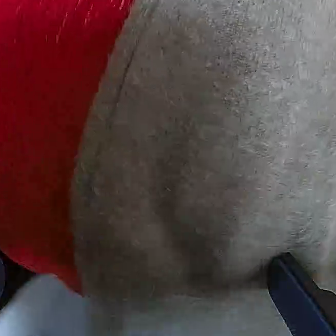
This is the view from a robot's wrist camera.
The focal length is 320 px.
Operator: For the log: distance between pixel [236, 254] and the gray garment at [275, 101] in mm? Just the number.
Robot: 51
Operator: How much distance lies between pixel [124, 288] and pixel [166, 238], point to point in mm? Just the number.
Robot: 25
Operator: depth from camera for the gray garment at [275, 101]
Give it in mm. Just the number.
Robot: 90
Operator: Looking at this photo, what's the depth of pixel [124, 288] in mm? Just the number.
Robot: 105
